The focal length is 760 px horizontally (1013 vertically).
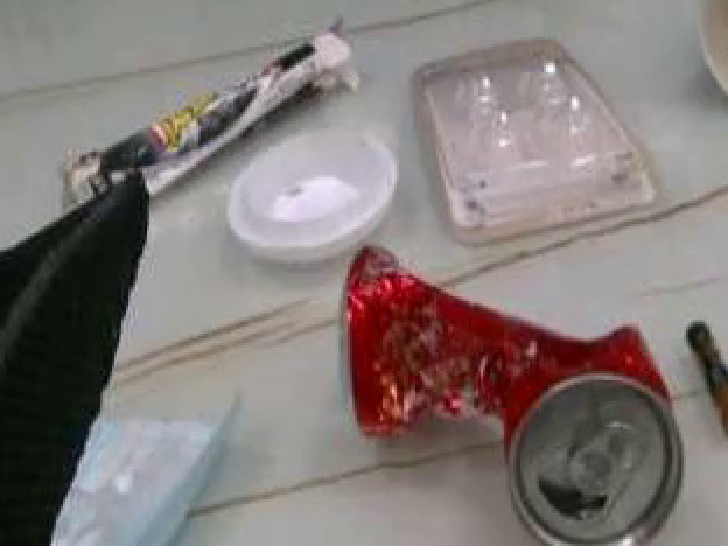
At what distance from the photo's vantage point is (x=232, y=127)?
491mm

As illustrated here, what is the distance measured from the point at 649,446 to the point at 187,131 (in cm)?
33.1

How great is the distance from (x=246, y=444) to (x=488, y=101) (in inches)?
9.52

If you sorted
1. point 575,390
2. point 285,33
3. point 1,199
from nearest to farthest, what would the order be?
point 575,390 < point 1,199 < point 285,33

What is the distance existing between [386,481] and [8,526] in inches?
8.61

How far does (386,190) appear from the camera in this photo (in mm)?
403

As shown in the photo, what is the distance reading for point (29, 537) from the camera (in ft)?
0.288

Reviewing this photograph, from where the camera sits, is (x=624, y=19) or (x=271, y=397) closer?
(x=271, y=397)

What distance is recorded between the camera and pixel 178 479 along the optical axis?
295 millimetres

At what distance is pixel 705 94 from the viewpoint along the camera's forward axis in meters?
0.452

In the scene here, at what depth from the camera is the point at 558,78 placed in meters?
0.482

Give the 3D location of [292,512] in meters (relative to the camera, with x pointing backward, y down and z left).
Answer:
(-0.293, 0.067, 0.026)

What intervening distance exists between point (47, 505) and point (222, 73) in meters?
0.540

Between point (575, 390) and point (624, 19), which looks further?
point (624, 19)

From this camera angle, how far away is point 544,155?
1.391 feet

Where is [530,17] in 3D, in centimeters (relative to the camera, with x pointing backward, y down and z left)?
(-57.8, -15.1, -13.2)

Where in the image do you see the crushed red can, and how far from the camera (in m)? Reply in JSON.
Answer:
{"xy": [505, 397], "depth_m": 0.258}

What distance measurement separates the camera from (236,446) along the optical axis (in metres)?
0.320
